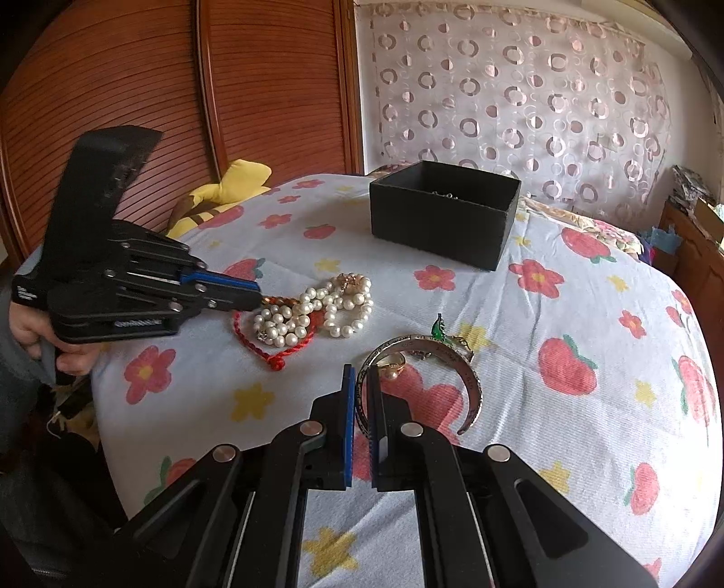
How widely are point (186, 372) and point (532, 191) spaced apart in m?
2.18

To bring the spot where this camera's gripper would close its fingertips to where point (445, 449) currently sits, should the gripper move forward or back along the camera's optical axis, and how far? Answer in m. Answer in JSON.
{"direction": "back", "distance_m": 0.060}

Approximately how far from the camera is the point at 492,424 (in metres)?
0.12

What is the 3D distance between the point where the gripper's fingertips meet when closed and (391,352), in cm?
2.4

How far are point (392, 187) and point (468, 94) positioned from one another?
77.39 inches

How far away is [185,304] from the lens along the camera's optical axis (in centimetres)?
14.2

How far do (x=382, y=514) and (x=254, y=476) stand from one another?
2.57 inches

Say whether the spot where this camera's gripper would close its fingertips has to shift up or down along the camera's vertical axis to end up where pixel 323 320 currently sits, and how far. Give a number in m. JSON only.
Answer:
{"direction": "up", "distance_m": 0.026}

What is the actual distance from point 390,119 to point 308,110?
1.22 m

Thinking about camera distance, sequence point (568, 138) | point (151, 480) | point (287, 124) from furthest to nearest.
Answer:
point (568, 138), point (287, 124), point (151, 480)

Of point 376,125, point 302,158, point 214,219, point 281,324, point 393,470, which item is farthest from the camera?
point 376,125

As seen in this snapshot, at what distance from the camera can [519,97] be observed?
124.3cm

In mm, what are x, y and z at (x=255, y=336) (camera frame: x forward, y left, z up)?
(184, 73, -22)

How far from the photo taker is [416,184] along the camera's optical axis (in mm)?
313

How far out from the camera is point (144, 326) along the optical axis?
111 millimetres

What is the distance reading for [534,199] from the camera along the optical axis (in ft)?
5.40

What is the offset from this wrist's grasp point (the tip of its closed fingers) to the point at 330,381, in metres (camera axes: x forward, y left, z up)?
(0.025, 0.019, -0.007)

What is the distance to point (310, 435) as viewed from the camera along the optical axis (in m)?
0.08

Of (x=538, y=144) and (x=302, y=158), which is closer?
(x=302, y=158)

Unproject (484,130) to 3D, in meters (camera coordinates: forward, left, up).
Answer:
(1.549, -0.879, 1.237)

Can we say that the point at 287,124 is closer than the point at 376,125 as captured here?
Yes

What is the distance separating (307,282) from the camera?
0.742 ft

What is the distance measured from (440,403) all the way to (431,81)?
221.8cm

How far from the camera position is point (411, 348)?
0.15m

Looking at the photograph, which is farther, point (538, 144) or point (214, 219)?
point (538, 144)

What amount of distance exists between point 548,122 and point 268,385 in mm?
2119

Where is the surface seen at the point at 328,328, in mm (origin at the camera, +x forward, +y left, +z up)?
(182, 21, -15)
